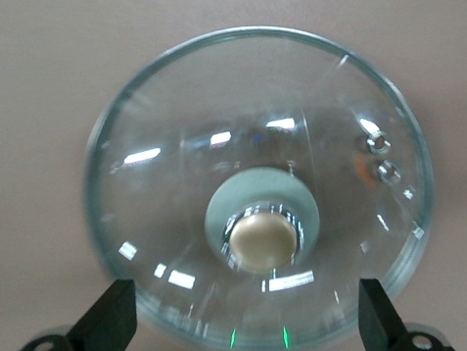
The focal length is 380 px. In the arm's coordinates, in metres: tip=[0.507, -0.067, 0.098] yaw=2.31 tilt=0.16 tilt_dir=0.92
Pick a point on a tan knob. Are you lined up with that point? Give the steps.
Tan knob: at (263, 238)
Spot straight below the gripper: (250, 240)
Gap right in the image ≈ 0.008 m
Gap up in the image ≈ 0.001 m
Image right, in the arm's axes = (cos(yaw), sin(yaw)) = (cos(2.31), sin(2.31)) = (-0.674, 0.739)
Image up, in the arm's axes = (-sin(yaw), cos(yaw)) = (-0.739, -0.674)
Move = gap right · image right + gap up · image up = 0.008 · (-0.674, 0.739) + 0.001 · (-0.739, -0.674) = (-0.006, 0.005) m
New position = tip + move = (0.507, -0.067) + (-0.006, 0.005) = (0.501, -0.062) m
Length of the move = √((-0.006)² + 0.005²) = 0.008 m
Lined up (within 0.02 m)? 0.008 < 0.02, so yes
